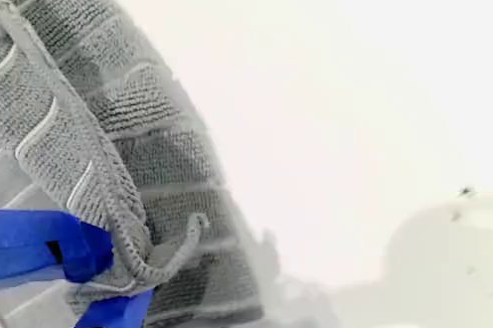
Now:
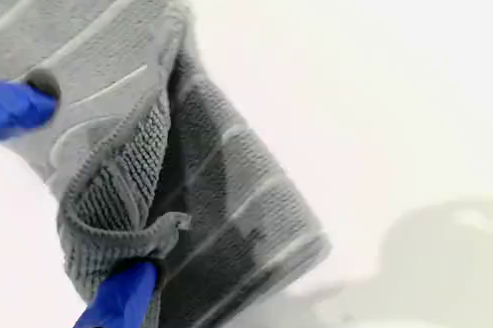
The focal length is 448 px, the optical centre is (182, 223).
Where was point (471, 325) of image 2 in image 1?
out of view
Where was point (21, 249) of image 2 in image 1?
out of view
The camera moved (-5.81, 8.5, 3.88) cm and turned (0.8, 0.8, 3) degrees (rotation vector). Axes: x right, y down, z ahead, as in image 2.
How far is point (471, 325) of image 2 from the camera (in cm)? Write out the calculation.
Match in image 1: out of view, so can't triangulate
Depth ≈ 17.3 cm
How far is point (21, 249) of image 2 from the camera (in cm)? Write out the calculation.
Match in image 1: out of view, so can't triangulate
Depth ≈ 24.1 cm
